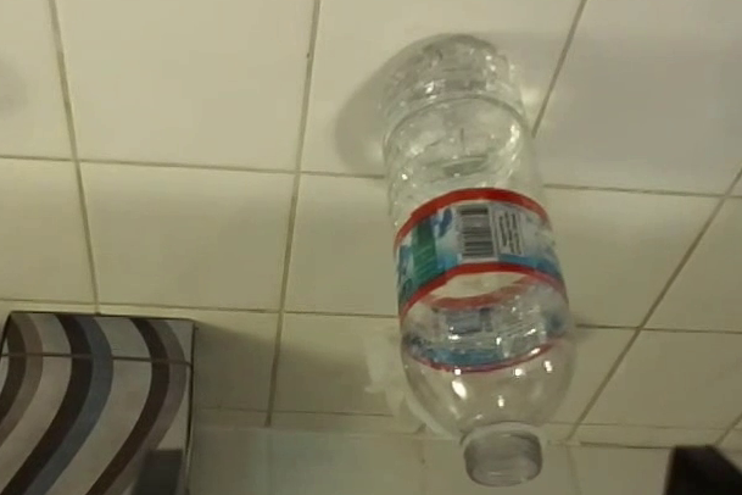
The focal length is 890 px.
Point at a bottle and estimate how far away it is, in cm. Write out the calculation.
Position in the image: (486, 345)
Endpoints: (396, 266), (555, 254)
Size in pixels = sqrt((555 - 396)^2 + (266 - 254)^2) = 159 px
Actual size ≈ 5.8 cm
Distance from the camera = focal length * actual size / size in pixels = 890 * 5.8 / 159 = 32.5 cm
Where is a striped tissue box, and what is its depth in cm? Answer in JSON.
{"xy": [91, 388], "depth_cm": 51.8}
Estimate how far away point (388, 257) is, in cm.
50.3
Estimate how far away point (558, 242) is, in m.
0.489
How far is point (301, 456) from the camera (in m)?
0.633
